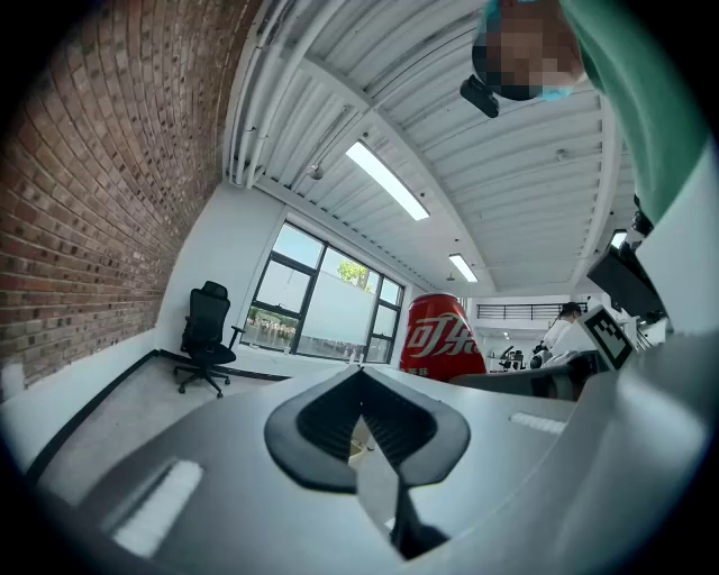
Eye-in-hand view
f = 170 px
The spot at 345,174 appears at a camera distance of 191 cm.
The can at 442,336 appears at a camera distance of 13 cm.
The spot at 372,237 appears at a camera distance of 318 cm.
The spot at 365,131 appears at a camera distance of 132 cm.
